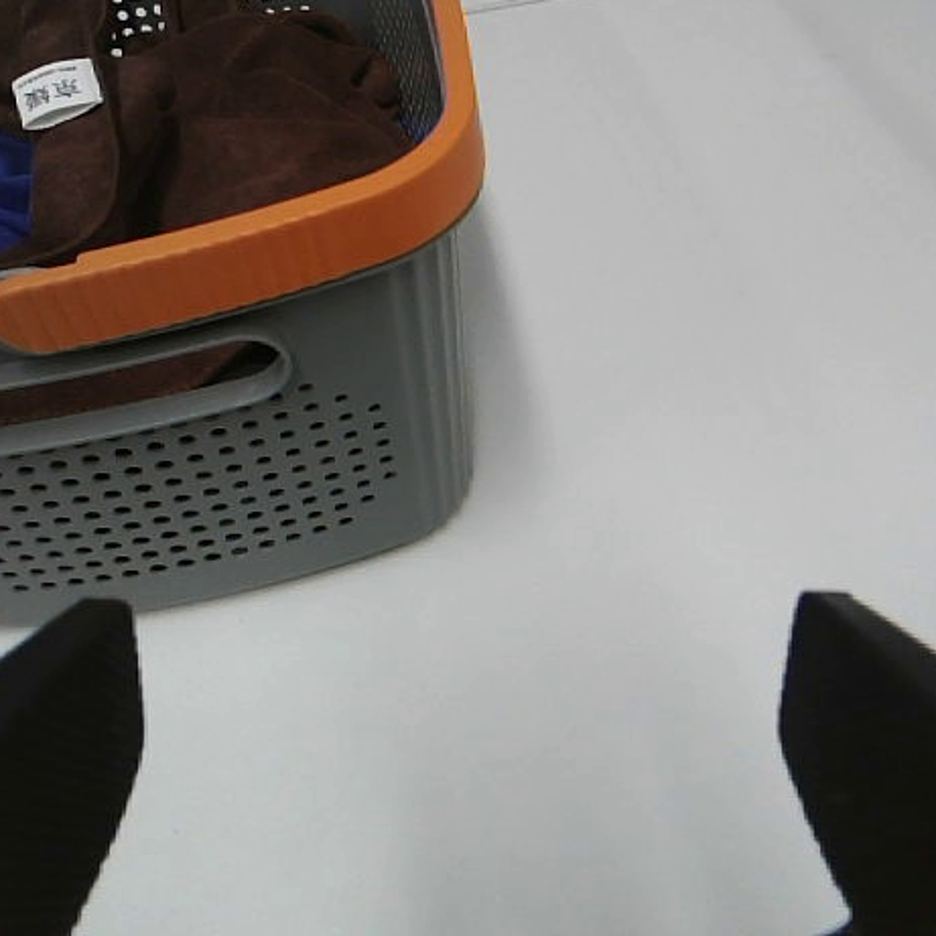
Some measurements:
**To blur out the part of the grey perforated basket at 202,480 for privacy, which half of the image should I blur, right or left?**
left

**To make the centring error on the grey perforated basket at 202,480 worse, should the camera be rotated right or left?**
right

